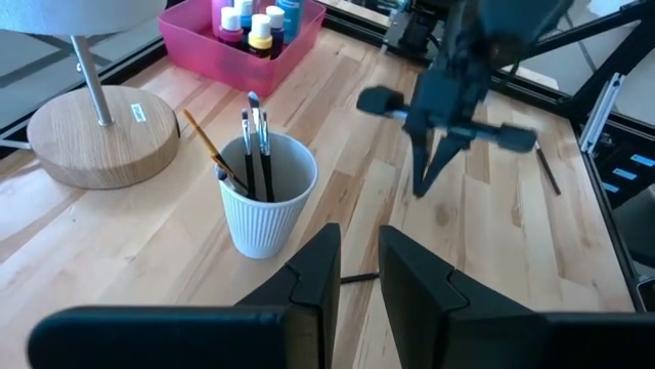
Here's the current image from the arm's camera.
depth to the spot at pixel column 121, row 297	28.2 centimeters
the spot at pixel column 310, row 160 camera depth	28.9 centimeters
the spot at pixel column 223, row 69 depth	48.7 centimeters
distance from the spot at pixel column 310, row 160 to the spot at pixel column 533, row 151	47.8 centimeters
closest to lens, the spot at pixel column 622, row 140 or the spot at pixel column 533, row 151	the spot at pixel column 533, row 151
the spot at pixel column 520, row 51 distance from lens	28.6 centimeters
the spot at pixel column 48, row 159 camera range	31.7 centimeters
